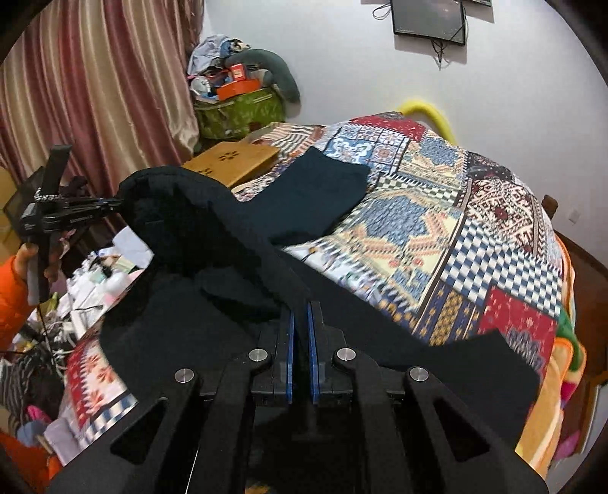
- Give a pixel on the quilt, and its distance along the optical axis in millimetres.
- <436, 212>, 345 mm
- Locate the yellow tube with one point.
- <429, 112>
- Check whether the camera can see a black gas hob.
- no
